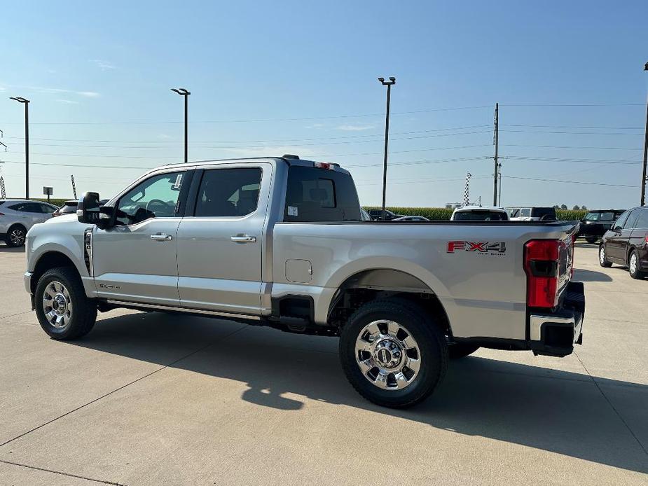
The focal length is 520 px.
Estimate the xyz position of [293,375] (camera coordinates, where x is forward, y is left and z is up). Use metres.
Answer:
(4.97, 0.29, -1.25)

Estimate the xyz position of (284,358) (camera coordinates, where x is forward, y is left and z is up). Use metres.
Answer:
(5.51, 0.42, -1.22)

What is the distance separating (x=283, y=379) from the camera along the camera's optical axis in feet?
15.8

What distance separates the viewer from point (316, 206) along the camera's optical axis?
210 inches

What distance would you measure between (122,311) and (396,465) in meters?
5.77

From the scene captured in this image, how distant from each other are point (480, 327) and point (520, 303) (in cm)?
34

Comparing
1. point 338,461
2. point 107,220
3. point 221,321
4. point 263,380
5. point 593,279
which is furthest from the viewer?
point 593,279

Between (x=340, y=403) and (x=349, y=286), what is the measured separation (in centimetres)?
95

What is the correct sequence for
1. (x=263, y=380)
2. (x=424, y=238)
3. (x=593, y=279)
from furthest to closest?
(x=593, y=279)
(x=263, y=380)
(x=424, y=238)

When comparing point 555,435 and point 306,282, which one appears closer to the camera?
point 555,435

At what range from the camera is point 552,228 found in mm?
3559

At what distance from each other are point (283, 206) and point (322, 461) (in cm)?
232

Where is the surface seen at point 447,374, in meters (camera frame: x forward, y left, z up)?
(5.09, -1.20, -1.28)

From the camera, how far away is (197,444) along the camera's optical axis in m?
3.48

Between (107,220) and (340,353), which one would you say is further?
(107,220)

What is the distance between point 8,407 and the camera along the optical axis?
4.05 metres

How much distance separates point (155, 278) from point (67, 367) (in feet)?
3.83

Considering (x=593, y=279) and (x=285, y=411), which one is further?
(x=593, y=279)

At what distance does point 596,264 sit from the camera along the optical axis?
618 inches

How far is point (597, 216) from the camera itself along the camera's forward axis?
24.2m

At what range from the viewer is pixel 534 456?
3404mm

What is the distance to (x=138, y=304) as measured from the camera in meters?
5.60

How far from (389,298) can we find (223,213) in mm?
1876
